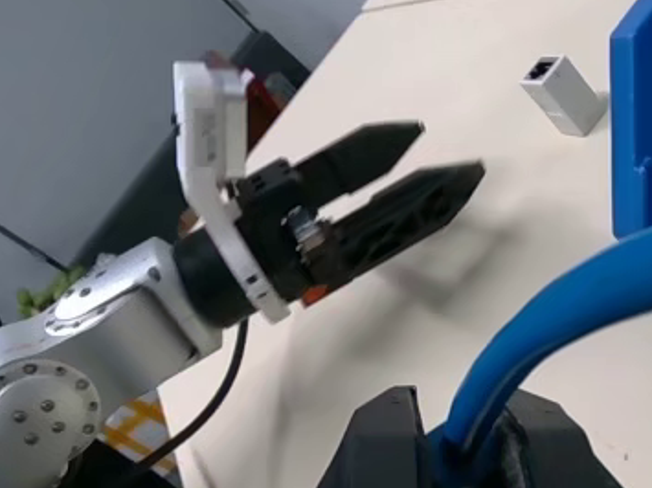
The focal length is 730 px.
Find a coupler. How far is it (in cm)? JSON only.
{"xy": [562, 90], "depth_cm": 32.2}
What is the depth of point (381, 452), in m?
0.08
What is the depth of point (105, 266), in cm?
33.5
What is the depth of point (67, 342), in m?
0.30
